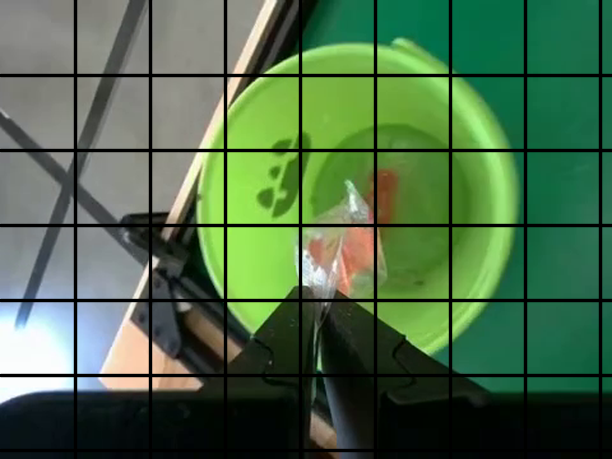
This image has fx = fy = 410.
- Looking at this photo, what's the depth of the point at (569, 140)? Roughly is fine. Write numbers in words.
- two hundred forty-eight millimetres
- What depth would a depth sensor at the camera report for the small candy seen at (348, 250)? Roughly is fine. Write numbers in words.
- one hundred thirteen millimetres
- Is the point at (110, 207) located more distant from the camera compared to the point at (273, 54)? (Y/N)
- Y
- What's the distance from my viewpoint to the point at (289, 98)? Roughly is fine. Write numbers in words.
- two hundred eighteen millimetres
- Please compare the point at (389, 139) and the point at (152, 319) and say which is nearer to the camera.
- the point at (389, 139)
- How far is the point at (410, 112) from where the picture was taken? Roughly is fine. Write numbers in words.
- two hundred fifty-three millimetres
